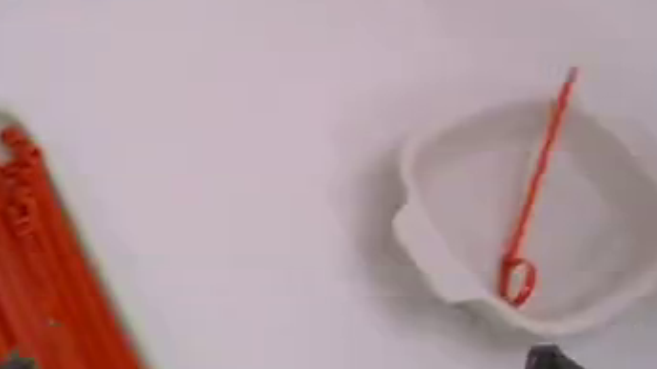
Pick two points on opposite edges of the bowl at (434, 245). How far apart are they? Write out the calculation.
Physical span ≈ 14.6 cm
Edge pixels: (462, 121), (605, 319)
Span in the image = sqrt((605 - 462)^2 + (319 - 121)^2) = 244 px
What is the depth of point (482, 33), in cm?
60.6
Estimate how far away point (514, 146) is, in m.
0.52
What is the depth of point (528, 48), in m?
0.61
